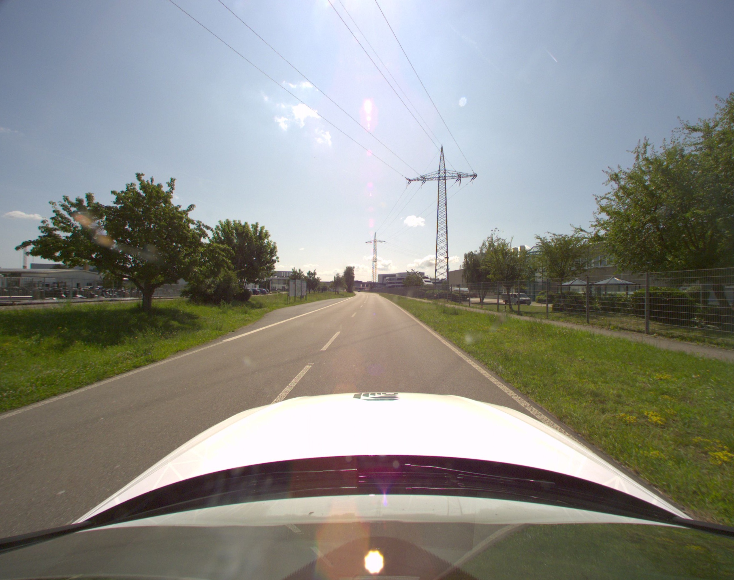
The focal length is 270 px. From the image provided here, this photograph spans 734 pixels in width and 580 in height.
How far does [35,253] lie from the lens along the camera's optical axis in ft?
30.9

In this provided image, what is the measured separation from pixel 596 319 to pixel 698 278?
359 cm

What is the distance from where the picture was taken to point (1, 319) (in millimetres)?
8008

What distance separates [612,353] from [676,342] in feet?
12.1

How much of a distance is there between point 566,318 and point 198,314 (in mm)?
18199

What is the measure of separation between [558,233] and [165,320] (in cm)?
2009

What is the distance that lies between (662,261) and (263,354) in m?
14.4

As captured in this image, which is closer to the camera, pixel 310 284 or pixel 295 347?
pixel 295 347

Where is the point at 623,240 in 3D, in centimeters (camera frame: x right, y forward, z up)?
(1039, 1137, 195)

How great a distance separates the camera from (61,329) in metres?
7.82

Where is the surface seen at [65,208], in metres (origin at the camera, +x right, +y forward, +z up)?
(-11.24, 10.07, 2.89)

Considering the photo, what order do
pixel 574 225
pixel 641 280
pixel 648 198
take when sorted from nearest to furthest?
pixel 641 280 < pixel 648 198 < pixel 574 225

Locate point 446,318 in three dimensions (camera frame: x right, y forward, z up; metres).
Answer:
(3.81, 13.99, -1.51)

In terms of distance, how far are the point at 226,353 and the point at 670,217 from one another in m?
15.3

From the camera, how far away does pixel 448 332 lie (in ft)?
30.5

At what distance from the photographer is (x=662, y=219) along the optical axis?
31.3 feet

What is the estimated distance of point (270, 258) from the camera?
2481cm

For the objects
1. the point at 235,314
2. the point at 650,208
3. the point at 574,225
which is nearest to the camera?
the point at 650,208

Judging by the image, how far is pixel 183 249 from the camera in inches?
519

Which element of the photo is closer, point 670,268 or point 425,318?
point 670,268

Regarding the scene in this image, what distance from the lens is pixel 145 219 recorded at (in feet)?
36.5

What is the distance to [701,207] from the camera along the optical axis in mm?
8491

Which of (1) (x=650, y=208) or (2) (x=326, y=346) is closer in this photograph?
(2) (x=326, y=346)
